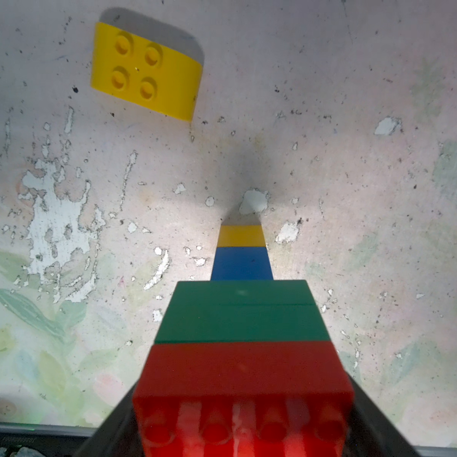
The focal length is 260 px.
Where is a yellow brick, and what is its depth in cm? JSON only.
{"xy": [141, 72], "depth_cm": 13.8}
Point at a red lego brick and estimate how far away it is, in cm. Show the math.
Location: (261, 397)
Edge pixels: (133, 399), (352, 399)
Size in pixels = 352 − 133 = 219 px
True size ≈ 5.5 cm
Depth = focal length × true size ÷ size in pixels = 260 × 5.5 ÷ 219 = 6.5 cm
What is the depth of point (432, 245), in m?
0.200
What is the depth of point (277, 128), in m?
0.169
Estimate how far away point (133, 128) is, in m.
0.168
